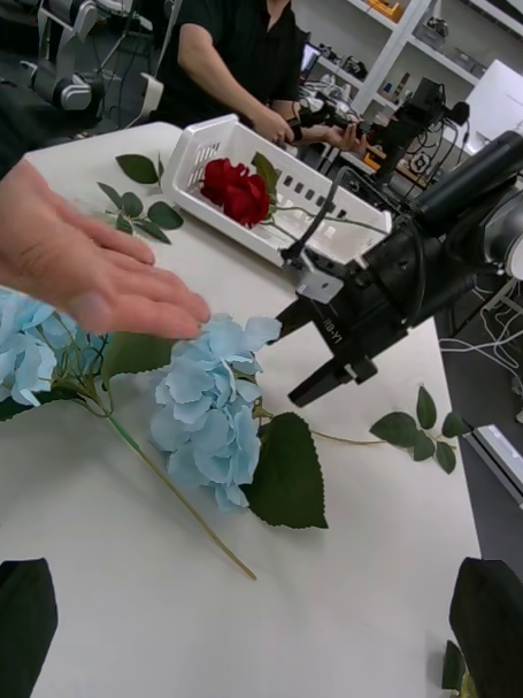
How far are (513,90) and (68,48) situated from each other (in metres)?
2.177

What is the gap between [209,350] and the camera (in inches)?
13.65

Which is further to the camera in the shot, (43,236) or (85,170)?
(85,170)

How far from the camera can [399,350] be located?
746 millimetres

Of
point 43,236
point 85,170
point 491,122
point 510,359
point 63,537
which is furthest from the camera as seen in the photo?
point 510,359

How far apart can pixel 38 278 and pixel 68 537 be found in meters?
0.175

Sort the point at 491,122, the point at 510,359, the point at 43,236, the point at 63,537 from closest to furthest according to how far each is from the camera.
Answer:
the point at 43,236
the point at 63,537
the point at 491,122
the point at 510,359

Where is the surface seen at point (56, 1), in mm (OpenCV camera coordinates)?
(-866, -1474, 1881)

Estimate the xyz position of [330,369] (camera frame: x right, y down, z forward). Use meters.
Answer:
(0.064, 0.019, 0.423)

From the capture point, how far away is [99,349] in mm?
390

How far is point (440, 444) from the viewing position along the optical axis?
1.946 ft

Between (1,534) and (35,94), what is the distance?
266.0 centimetres

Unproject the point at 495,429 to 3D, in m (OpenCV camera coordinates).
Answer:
(1.215, 0.418, 2.336)

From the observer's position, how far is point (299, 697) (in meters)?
0.291

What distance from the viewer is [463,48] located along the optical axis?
15.306ft

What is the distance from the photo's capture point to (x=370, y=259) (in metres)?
0.417

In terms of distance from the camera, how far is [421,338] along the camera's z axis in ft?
2.719

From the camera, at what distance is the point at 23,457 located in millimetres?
318

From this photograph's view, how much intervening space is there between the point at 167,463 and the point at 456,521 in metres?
0.335

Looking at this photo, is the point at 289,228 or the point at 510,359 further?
the point at 510,359

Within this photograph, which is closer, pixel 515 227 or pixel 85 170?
pixel 515 227

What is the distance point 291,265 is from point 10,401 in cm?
23.7

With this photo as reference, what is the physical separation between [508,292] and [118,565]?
4460 millimetres
